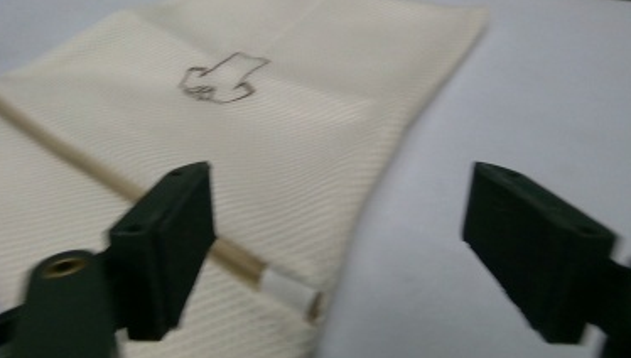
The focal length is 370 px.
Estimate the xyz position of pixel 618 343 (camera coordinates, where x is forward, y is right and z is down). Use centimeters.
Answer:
(6.5, 5.2, 2.8)

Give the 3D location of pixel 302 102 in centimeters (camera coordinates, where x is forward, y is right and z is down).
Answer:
(25.3, -0.9, -5.3)

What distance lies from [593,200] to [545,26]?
0.19 meters

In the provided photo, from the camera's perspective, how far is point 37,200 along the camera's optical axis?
7.82 inches

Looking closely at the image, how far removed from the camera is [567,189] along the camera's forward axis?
0.20 meters

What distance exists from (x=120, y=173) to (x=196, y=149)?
0.148ft

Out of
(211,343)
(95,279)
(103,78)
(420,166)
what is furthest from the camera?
(103,78)

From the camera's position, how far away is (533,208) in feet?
0.25

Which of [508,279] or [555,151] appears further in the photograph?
[555,151]

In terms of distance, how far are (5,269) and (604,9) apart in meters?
0.48

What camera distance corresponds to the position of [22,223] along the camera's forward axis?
18.9 cm

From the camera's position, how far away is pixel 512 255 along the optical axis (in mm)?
83

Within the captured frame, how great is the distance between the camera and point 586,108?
0.25 m

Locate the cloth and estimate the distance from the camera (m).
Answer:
(287, 120), 0.241 m

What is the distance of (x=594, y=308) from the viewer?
2.77 inches

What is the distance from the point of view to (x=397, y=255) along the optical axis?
0.583ft

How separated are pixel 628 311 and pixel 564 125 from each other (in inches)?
8.26

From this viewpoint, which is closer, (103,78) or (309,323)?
(309,323)
